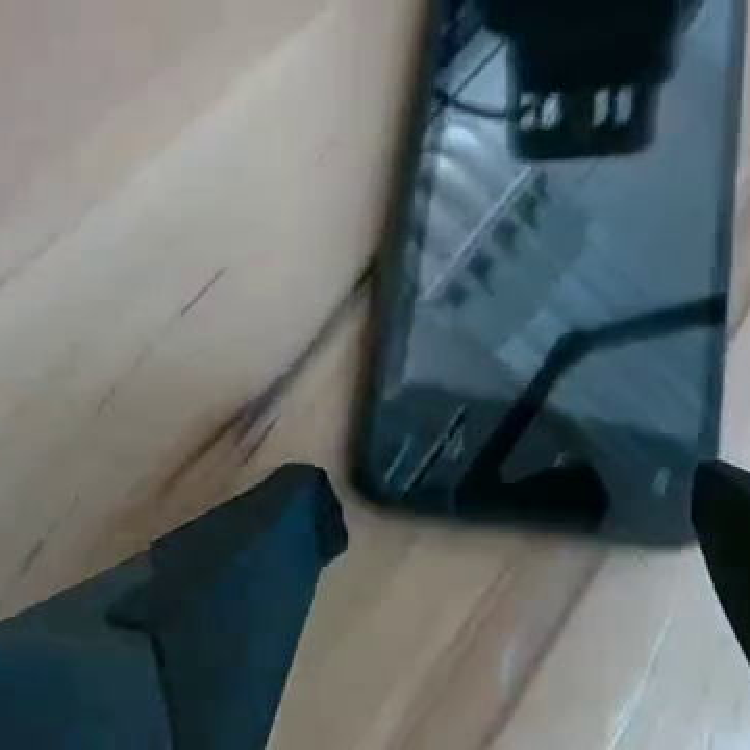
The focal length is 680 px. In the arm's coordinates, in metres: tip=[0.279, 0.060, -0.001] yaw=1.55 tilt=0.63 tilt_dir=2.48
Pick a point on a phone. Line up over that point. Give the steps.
Phone: pixel (553, 271)
Spot straight below the gripper: (507, 498)
Error right in the image ≈ 0.008 m
Error up in the image ≈ 0.039 m
Image right, in the arm's axes = (cos(yaw), sin(yaw)) = (cos(1.55), sin(1.55)) = (0.021, 1.000)
Image up, in the arm's axes = (-sin(yaw), cos(yaw)) = (-1.000, 0.021)
Move = error right × image right + error up × image up = 0.008 × (0.021, 1.000) + 0.039 × (-1.000, 0.021) = (-0.039, 0.009) m
Target = tip + move = (0.279, 0.060) + (-0.039, 0.009) = (0.240, 0.069) m
Distance to move = √((-0.039)² + 0.009²) = 0.040 m
Lined up already (within 0.02 m)? 0.040 ≥ 0.02, so no
